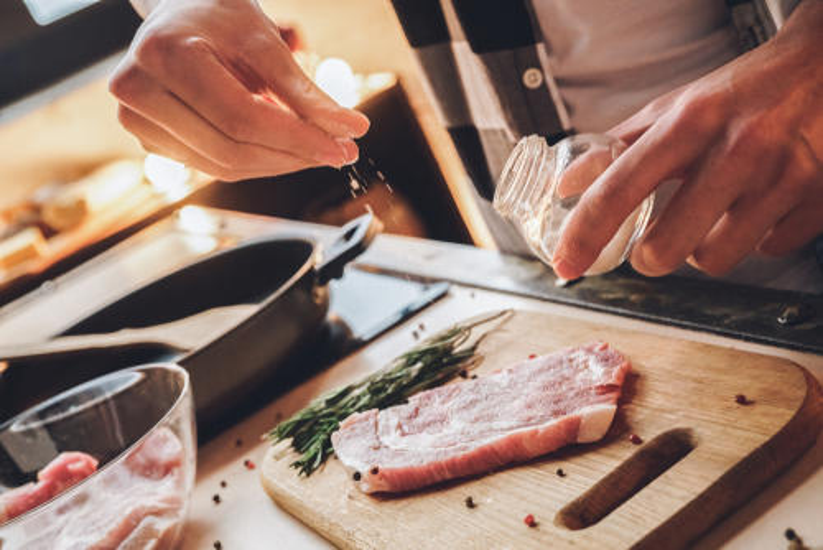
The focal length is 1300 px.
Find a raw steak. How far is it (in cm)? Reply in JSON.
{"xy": [486, 422], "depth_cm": 67.3}
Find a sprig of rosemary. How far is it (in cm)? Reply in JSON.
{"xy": [379, 391], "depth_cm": 75.6}
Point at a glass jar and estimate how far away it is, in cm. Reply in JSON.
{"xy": [558, 193], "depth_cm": 63.7}
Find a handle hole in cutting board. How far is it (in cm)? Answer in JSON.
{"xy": [627, 480], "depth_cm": 61.8}
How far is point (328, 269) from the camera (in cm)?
83.5
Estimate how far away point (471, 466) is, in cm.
64.7
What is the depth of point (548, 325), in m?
0.754
